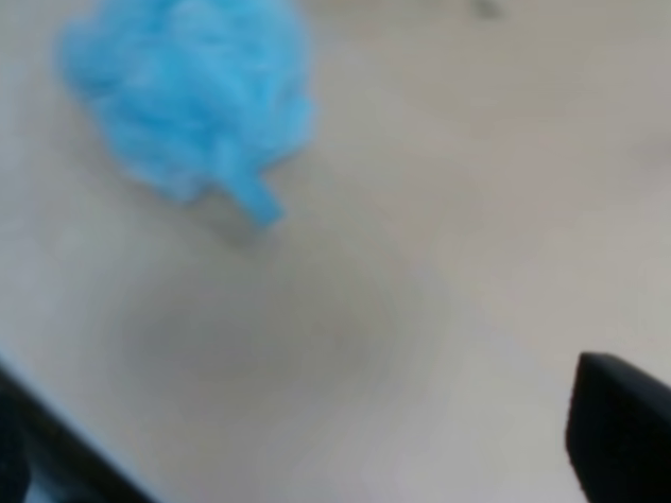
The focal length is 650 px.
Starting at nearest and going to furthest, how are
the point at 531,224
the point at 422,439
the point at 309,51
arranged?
the point at 422,439 < the point at 531,224 < the point at 309,51

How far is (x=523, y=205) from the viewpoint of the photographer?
0.39m

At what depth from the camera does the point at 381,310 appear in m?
0.37

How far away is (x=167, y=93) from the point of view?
333mm

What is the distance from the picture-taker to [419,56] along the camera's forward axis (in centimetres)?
44.4

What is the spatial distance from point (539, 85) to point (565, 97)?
18mm

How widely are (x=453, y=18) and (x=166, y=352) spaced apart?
0.972 ft

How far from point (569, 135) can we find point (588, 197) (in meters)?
0.05

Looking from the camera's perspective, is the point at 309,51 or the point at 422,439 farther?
the point at 309,51

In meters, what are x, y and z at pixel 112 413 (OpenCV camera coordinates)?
(-0.118, 0.085, 0.346)

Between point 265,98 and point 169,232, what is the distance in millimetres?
103

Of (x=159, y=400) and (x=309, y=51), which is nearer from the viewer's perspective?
(x=159, y=400)

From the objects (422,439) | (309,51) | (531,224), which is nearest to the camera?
(422,439)

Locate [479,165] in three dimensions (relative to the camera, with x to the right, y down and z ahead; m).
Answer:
(0.089, -0.054, 0.406)

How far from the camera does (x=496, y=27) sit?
45.4cm

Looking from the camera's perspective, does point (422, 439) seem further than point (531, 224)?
No

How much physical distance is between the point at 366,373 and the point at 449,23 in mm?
254

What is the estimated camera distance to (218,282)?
1.234ft

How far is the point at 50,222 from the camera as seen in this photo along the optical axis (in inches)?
15.61

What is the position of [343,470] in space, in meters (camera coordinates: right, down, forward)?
(0.004, 0.111, 0.329)

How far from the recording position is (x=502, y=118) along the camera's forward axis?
42.1cm

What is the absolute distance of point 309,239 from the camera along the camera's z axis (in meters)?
0.39

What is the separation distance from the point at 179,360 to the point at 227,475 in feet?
0.22
